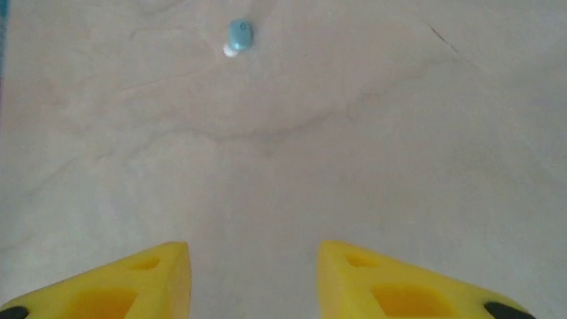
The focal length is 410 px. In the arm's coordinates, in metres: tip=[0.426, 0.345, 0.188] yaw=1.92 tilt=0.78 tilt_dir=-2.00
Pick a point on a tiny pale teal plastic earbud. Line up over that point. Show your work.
Tiny pale teal plastic earbud: pixel (240, 33)
Where the gripper would land: (422, 183)
Error right in the image: about -0.114 m
Error up in the image: about 0.098 m
Image right, in the arm's axes = (cos(yaw), sin(yaw)) = (cos(1.92), sin(1.92)) = (-0.342, 0.940)
Image up, in the arm's axes = (-sin(yaw), cos(yaw)) = (-0.940, -0.342)
Move = error right * image right + error up * image up = -0.114 * (-0.342, 0.940) + 0.098 * (-0.940, -0.342) = (-0.053, -0.141) m
New position = tip + move = (0.426, 0.345) + (-0.053, -0.141) = (0.373, 0.204) m
Length of the move = sqrt((-0.053)^2 + (-0.141)^2) = 0.151 m
Lined up already (within 0.02 m)? 0.151 >= 0.02, so no
